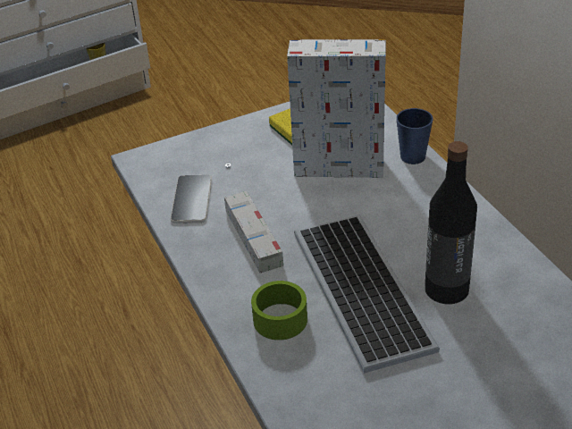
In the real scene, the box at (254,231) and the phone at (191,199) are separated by 19 centimetres, point to point.
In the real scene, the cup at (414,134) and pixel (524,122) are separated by 39 centimetres, point to point.
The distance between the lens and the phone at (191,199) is 185 centimetres.
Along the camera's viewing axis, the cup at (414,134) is 186 centimetres out.
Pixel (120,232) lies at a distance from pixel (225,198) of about 153 centimetres.
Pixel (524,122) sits 212 centimetres from the camera.
